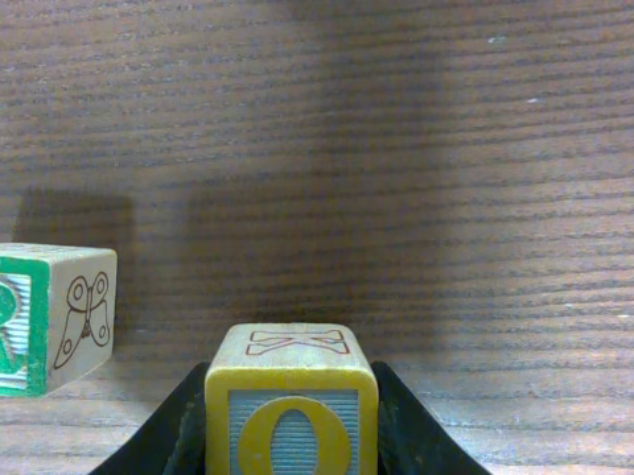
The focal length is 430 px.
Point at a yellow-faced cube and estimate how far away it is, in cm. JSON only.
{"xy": [289, 391], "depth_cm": 7.4}
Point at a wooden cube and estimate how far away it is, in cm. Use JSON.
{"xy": [8, 308], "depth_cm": 8.3}
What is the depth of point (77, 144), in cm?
11.2
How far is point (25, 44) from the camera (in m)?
0.111
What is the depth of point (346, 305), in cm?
11.0
